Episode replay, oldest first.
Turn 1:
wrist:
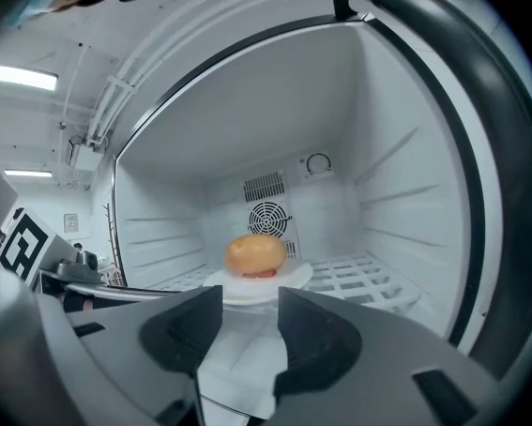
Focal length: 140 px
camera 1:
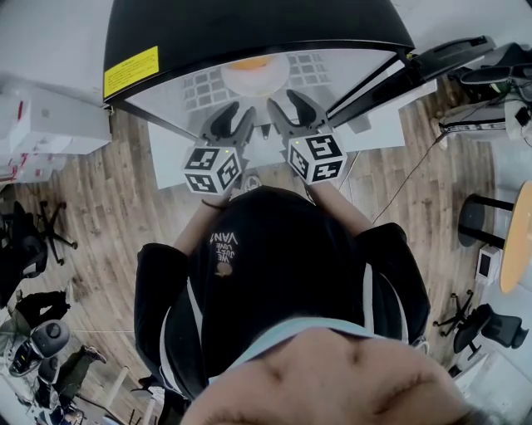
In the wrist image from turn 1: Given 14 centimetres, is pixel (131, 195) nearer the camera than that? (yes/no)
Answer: no
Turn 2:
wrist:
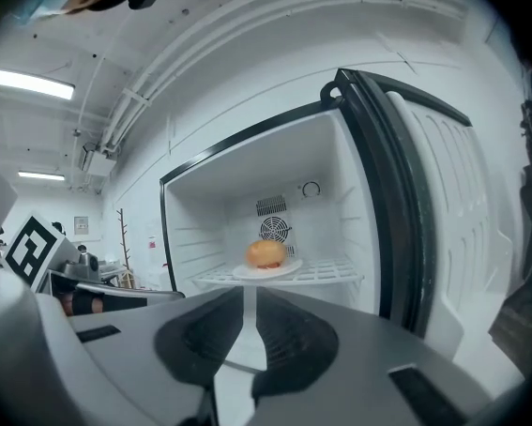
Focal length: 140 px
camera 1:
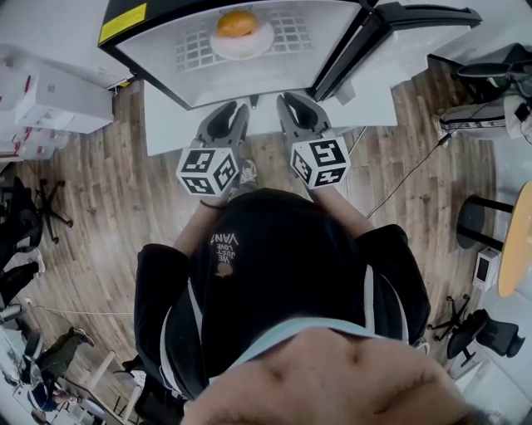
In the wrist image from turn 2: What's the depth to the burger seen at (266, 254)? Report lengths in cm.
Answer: That's 28.5 centimetres.
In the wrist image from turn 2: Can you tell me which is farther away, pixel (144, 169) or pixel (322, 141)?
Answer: Pixel (144, 169).
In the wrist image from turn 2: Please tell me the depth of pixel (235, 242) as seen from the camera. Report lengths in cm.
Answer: Its depth is about 44.6 centimetres.
